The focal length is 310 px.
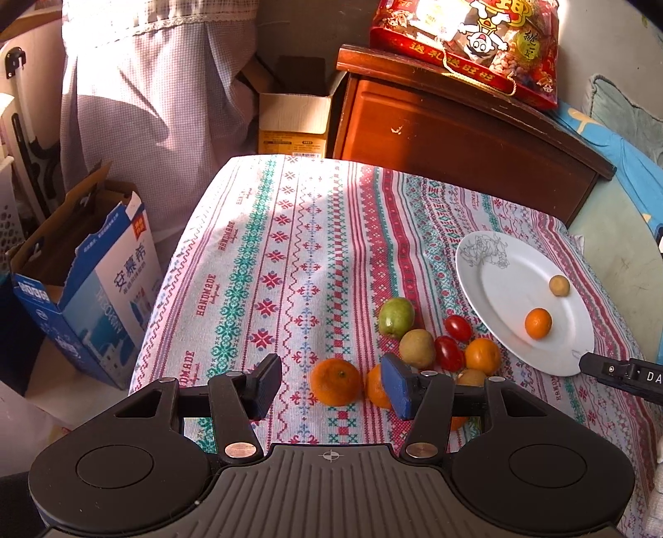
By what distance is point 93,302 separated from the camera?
0.341 metres

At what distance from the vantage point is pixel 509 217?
1.363 feet

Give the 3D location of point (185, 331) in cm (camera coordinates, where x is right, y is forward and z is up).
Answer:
(-10.6, 20.4, -3.3)

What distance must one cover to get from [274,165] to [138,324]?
0.370m

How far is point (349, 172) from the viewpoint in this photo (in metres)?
0.379

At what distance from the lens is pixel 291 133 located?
0.509 metres

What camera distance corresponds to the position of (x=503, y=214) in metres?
0.416

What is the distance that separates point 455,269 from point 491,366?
12.8 centimetres

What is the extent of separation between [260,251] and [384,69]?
0.263m

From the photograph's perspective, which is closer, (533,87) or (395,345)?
(395,345)

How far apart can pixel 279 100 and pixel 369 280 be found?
0.382 meters

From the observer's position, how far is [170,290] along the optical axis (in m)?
0.227

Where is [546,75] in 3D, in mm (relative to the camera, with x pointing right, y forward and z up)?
(420, 389, 414)

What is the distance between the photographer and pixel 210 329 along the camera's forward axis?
21.2 centimetres

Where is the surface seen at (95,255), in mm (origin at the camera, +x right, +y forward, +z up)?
(-319, 326, 40)

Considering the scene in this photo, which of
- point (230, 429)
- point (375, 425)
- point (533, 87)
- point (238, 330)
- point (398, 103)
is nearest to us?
point (230, 429)

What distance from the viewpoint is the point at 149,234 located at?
466mm

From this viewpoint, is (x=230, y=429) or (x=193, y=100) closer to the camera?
(x=230, y=429)

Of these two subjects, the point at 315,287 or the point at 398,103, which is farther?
the point at 398,103

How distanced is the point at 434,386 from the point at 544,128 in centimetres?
43.7

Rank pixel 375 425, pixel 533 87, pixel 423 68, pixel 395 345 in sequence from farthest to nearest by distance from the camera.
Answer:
1. pixel 533 87
2. pixel 423 68
3. pixel 395 345
4. pixel 375 425

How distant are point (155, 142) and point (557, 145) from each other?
626 mm

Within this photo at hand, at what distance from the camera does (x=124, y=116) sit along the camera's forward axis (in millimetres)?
348
